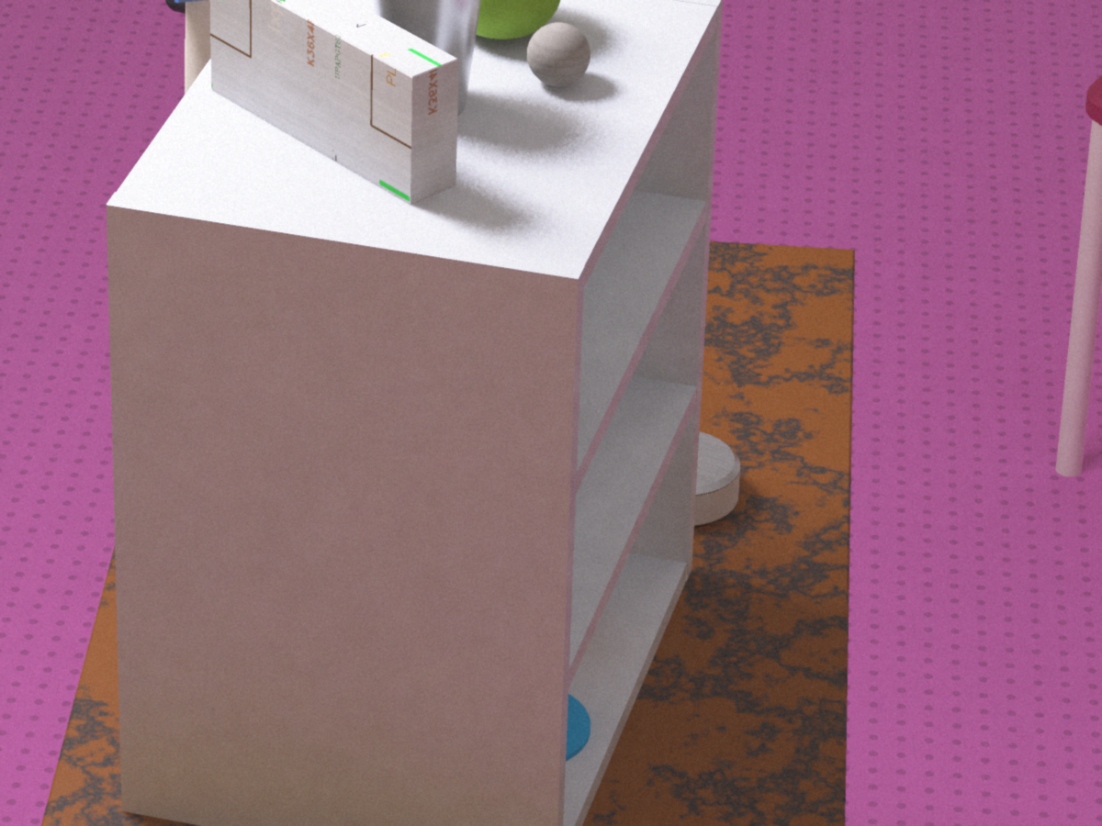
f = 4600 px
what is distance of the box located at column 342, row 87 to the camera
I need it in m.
2.75 m
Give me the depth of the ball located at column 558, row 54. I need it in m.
2.85 m
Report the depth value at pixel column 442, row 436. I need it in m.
2.75 m
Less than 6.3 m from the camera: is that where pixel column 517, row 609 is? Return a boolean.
true
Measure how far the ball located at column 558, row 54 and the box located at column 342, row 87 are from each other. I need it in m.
0.16 m
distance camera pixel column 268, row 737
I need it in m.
2.91 m
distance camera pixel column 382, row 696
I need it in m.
2.87 m
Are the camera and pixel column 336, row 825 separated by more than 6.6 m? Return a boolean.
false
